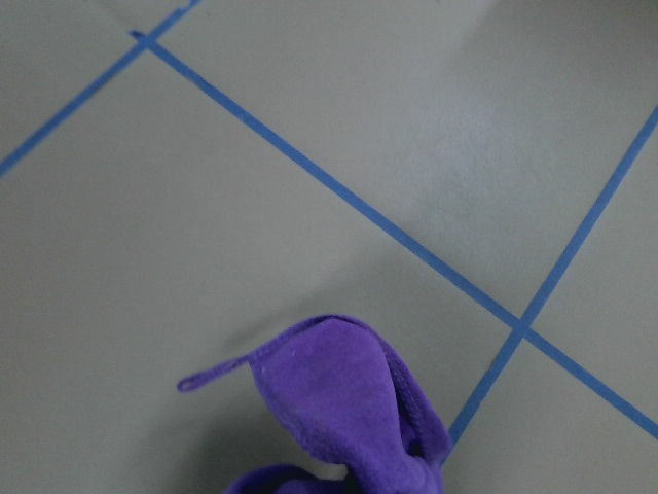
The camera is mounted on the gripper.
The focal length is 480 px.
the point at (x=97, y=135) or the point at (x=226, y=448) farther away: point at (x=97, y=135)
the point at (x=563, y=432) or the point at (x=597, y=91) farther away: point at (x=597, y=91)
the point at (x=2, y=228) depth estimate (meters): 0.36
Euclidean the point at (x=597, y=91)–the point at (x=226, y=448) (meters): 0.45
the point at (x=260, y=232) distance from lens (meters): 0.38
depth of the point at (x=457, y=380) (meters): 0.36
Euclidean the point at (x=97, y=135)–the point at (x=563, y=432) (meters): 0.44
